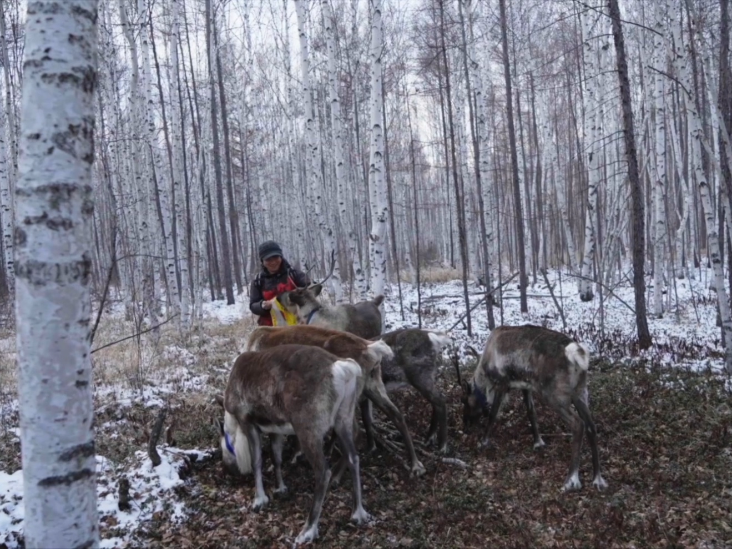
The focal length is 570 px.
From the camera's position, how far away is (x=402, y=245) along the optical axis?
37.7 metres

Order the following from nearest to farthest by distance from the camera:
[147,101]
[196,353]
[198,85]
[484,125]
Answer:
[196,353] → [147,101] → [484,125] → [198,85]

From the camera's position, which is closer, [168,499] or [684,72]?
[168,499]

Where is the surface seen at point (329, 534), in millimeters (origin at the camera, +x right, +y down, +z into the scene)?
(-278, 1995, 4395)

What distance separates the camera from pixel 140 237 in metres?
14.2

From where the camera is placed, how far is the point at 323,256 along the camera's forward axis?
18308 mm

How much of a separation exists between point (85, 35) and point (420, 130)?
34834mm

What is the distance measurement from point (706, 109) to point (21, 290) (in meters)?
21.4

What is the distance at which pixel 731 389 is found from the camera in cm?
728

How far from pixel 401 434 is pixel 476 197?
2537 centimetres

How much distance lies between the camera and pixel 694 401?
6940mm

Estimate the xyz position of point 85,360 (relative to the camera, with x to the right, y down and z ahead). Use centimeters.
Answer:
(-118, 36, 246)

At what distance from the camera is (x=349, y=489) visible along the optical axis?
5184 millimetres

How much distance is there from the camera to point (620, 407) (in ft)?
22.4

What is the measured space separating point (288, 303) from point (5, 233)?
30.0 feet

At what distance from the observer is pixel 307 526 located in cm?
434

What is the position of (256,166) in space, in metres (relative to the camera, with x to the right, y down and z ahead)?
(-5.59, -5.52, 29.54)

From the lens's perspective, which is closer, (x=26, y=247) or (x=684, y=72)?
(x=26, y=247)

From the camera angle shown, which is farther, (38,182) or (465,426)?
(465,426)

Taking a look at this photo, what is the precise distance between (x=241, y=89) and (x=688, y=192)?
62.7ft

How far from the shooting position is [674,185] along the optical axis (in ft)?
77.2

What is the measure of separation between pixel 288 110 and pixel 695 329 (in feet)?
71.6

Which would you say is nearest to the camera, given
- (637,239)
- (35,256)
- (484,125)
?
(35,256)
